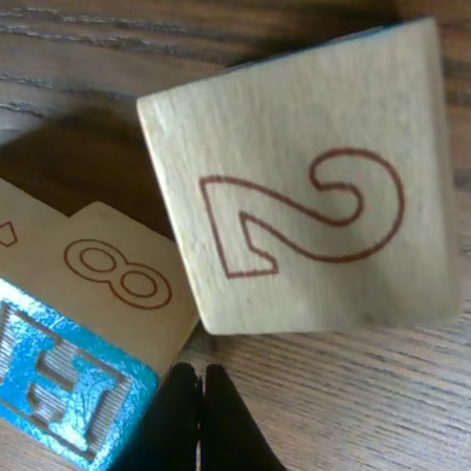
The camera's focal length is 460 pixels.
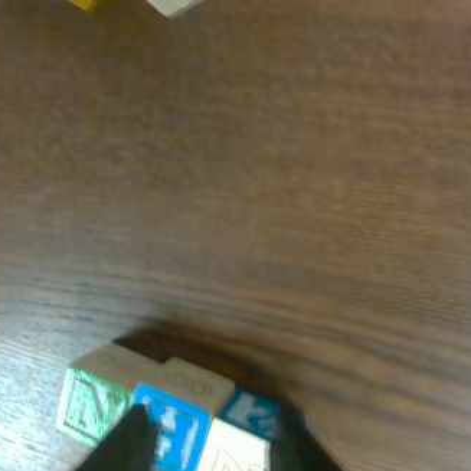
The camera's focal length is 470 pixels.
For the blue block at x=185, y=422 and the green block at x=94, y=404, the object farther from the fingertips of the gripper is the green block.
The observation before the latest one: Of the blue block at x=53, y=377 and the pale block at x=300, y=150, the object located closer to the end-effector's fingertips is the blue block.
